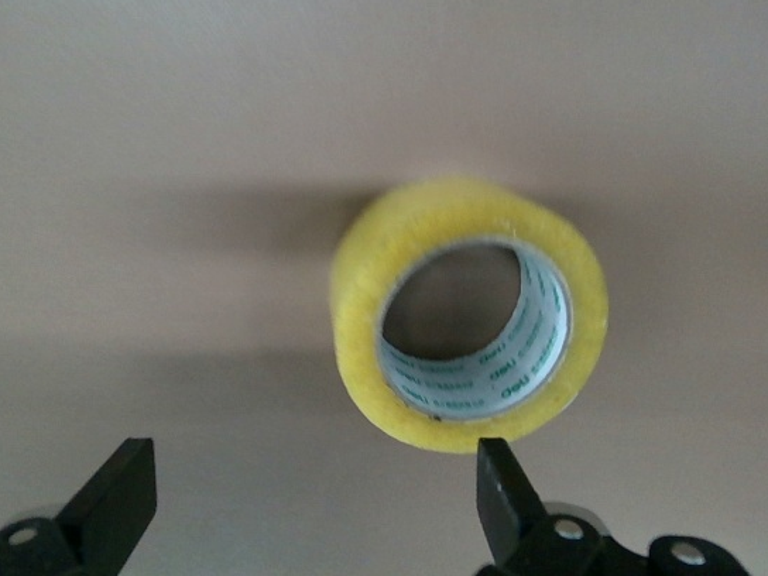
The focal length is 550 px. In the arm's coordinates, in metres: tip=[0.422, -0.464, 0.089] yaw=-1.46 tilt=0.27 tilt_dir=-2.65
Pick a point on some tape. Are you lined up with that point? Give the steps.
Tape: pixel (460, 322)
Going straight down, the gripper lands at: (308, 312)
Offset right in the picture ~ 0.071 m
Offset up in the picture ~ -0.009 m
Picture right, in the arm's axes = (cos(yaw), sin(yaw)) = (cos(-1.46), sin(-1.46)) = (0.111, -0.994)
Picture up, in the arm's axes = (-sin(yaw), cos(yaw)) = (0.994, 0.111)
Move = offset right * picture right + offset up * picture up = 0.071 * (0.111, -0.994) + (-0.009) * (0.994, 0.111) = (-0.001, -0.072) m
New position = tip + move = (0.422, -0.464) + (-0.001, -0.072) = (0.421, -0.536) m
Distance to move = sqrt((-0.001)**2 + (-0.072)**2) = 0.072 m
Lined up (within 0.02 m)? 0.072 >= 0.02, so no
